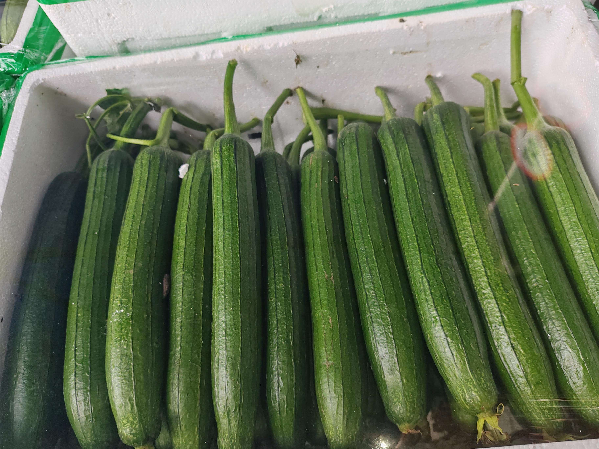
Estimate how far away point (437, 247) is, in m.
0.43
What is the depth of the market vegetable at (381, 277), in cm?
45.4
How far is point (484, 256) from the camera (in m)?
0.43
